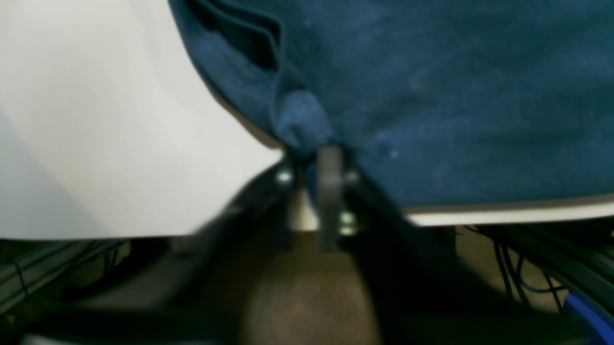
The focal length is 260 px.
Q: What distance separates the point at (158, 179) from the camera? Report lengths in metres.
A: 0.129 m
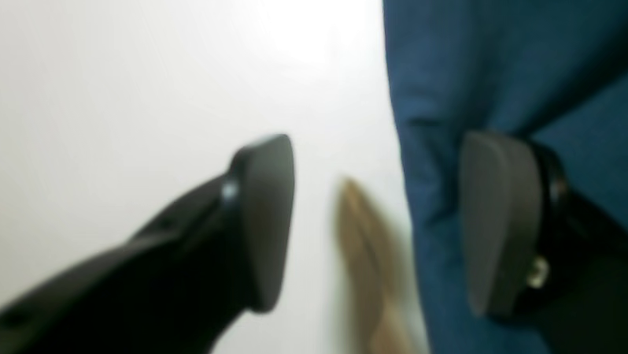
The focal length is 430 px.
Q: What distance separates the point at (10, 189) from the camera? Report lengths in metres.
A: 0.176 m
